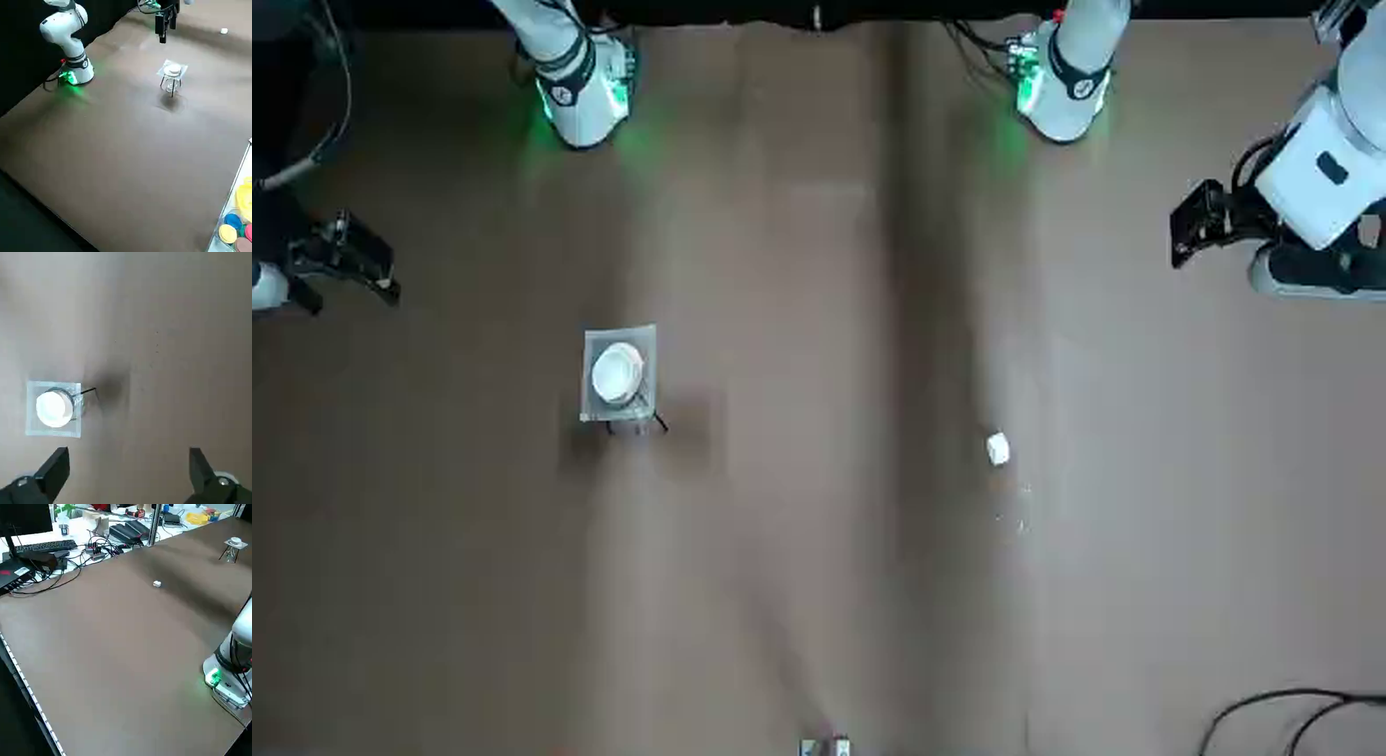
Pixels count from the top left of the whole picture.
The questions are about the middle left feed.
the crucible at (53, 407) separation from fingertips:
35.1 cm.
